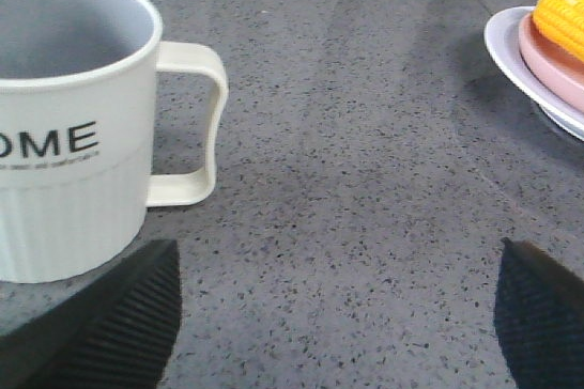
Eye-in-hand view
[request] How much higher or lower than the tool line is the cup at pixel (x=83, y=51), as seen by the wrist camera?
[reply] Up by 3.2 centimeters
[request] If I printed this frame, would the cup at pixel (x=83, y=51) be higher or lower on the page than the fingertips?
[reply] Higher
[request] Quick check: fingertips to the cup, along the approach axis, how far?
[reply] About 12.8 centimeters
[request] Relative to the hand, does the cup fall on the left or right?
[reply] Left
